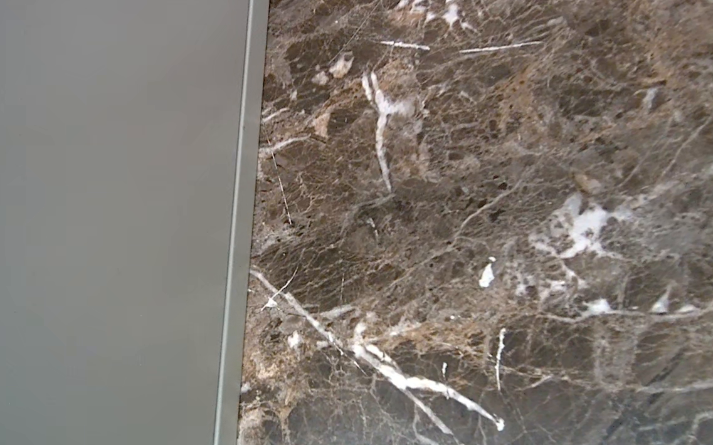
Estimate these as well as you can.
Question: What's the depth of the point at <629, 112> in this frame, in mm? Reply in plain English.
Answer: The camera sees the point at <629, 112> at a depth of 218mm.

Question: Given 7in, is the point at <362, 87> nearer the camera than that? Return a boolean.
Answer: false

